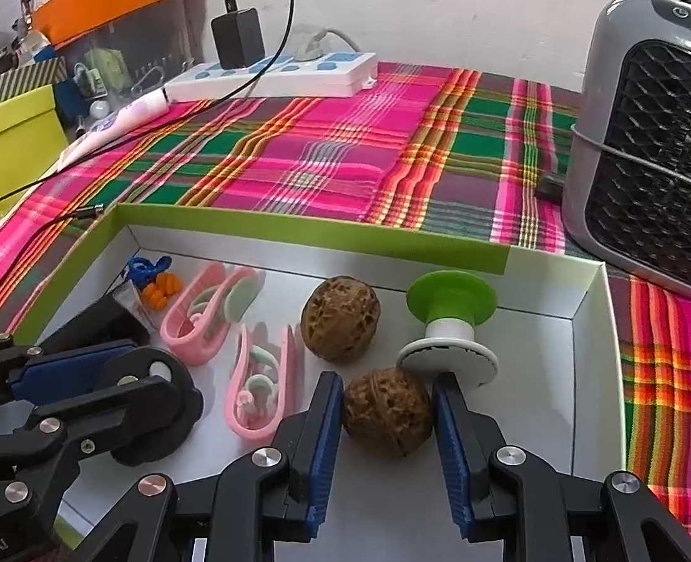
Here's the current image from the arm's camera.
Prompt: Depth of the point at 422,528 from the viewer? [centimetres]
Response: 10.1

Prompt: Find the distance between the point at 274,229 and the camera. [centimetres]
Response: 16.0

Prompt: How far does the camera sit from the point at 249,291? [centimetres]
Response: 16.6

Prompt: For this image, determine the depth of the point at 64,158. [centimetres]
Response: 33.0

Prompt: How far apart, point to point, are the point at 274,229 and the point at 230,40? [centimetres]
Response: 31.3

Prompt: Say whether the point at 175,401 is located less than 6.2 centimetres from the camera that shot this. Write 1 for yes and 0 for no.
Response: 0

